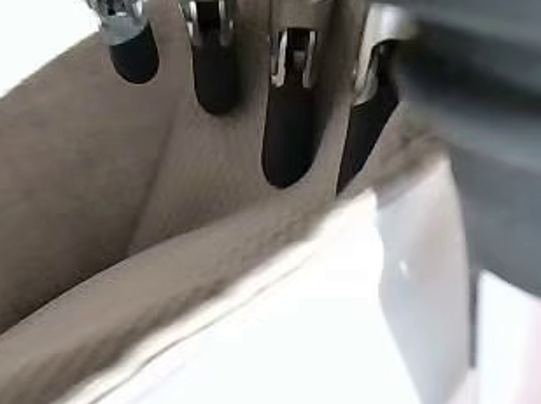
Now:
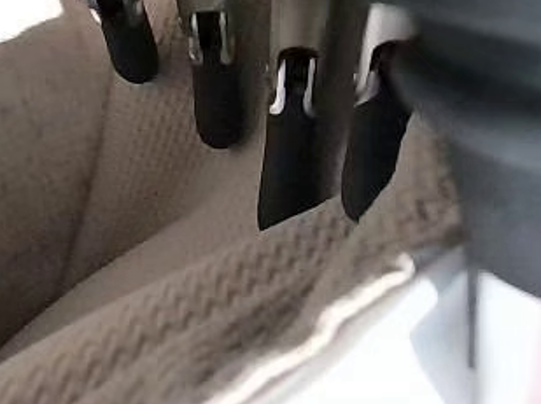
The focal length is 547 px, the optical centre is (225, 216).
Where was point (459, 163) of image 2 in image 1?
on the gripper
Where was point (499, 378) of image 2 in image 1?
on the gripper
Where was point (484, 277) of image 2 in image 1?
on the gripper
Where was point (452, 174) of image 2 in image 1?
on the gripper
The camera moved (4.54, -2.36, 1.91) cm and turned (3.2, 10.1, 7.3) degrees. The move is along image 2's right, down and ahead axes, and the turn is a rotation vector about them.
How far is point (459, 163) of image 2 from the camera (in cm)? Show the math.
Same point in image 1: it moves with the camera, so can't triangulate
Depth ≈ 6.5 cm
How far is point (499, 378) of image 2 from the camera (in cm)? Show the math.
Same point in image 1: it moves with the camera, so can't triangulate
Depth ≈ 7.7 cm
